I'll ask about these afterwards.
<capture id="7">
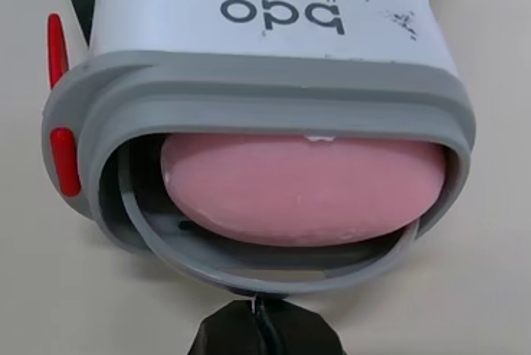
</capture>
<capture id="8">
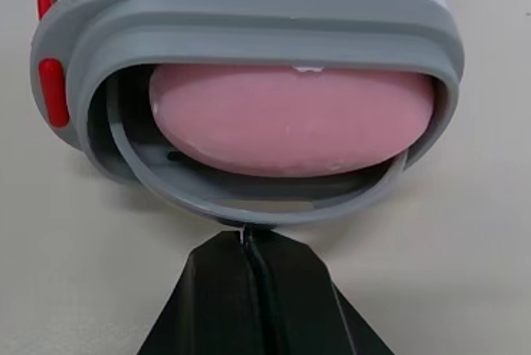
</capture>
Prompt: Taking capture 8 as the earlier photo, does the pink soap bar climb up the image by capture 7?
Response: no

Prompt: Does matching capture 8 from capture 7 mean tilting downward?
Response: yes

